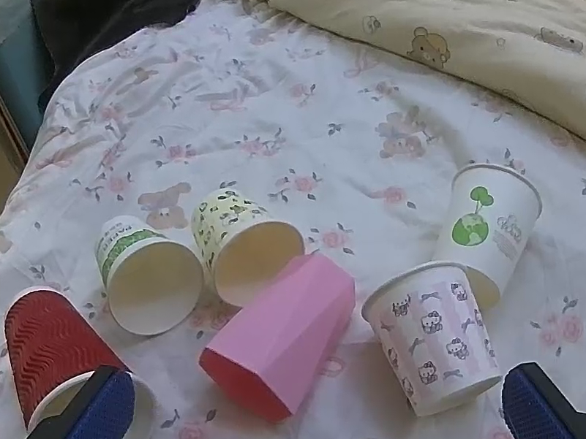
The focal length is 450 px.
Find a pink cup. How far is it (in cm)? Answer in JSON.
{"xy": [268, 353], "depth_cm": 23.2}
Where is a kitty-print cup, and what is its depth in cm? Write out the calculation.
Position in the image: (427, 323)
Opposite edges: (387, 359), (481, 315)
Span in the image = √((481 - 387)² + (359 - 315)²) = 104 px
True span ≈ 5.8 cm
Distance from the camera = focal length × true span / span in the image = 450 × 5.8 / 104 = 25.1 cm
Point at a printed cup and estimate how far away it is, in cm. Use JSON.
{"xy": [496, 207], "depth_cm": 27.8}
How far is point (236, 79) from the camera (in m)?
0.550
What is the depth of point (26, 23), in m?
0.513
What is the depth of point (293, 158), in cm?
43.4
